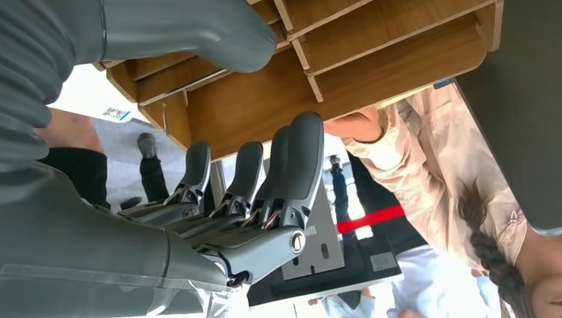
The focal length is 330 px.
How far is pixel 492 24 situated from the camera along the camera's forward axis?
0.177 metres

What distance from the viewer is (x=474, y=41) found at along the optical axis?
0.187m

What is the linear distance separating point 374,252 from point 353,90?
0.980 m

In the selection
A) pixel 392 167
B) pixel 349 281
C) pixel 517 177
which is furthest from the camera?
pixel 349 281

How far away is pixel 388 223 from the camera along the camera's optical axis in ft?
3.883

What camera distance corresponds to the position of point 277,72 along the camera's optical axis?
223mm

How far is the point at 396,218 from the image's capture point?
117.6 centimetres

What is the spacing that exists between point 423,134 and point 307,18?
66.2 cm

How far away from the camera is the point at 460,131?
71.2cm

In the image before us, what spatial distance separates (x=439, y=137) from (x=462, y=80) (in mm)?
577

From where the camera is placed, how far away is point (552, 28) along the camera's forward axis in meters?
0.184

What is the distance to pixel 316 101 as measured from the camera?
208 millimetres

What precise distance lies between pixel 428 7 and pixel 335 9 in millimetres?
52

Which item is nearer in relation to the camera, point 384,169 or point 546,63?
point 546,63

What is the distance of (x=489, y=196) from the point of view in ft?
2.293

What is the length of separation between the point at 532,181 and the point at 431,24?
0.294 ft

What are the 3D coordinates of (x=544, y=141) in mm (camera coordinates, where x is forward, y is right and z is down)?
(155, 122, -8)

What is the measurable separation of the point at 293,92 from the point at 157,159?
2.044 meters

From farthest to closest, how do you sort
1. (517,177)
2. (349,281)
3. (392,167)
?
1. (349,281)
2. (392,167)
3. (517,177)

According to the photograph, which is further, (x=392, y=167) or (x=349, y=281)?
(x=349, y=281)

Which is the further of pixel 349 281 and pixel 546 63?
pixel 349 281

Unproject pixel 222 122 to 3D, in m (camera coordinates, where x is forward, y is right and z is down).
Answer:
(0.228, -0.041, -0.026)

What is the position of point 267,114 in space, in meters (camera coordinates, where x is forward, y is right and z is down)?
(0.218, -0.009, -0.029)
